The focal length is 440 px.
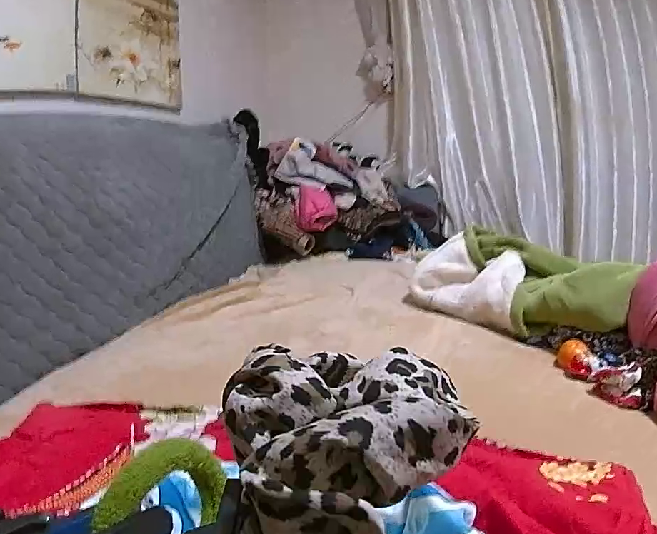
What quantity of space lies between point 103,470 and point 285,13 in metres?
2.839

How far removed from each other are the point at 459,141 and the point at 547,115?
1.805 feet

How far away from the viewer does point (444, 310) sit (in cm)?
97.0

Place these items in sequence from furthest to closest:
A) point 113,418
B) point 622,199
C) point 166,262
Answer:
point 622,199
point 166,262
point 113,418

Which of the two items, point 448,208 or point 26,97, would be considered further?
point 448,208

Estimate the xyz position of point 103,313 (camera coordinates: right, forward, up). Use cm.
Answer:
(-52.2, 92.9, -8.9)

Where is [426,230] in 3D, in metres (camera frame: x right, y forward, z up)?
(0.477, 2.118, 0.192)

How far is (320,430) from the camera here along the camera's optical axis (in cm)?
8.5

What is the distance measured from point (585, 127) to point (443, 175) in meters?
0.929

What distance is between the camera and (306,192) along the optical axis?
5.993 ft

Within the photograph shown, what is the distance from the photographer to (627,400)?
1.708 feet

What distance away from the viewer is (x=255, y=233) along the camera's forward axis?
5.690 feet

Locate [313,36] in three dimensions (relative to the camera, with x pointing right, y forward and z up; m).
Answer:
(-0.054, 2.503, 1.481)

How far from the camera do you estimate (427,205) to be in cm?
233.7

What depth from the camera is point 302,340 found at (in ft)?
2.704

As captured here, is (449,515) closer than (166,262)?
Yes

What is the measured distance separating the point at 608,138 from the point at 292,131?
6.160 ft

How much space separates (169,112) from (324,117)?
1.155 meters

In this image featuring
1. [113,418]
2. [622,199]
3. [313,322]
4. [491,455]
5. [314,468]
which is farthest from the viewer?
[622,199]

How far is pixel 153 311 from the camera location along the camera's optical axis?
3.602ft

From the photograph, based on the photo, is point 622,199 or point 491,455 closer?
point 491,455

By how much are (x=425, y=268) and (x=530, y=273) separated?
26.7 cm

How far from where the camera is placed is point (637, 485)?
12.90 inches
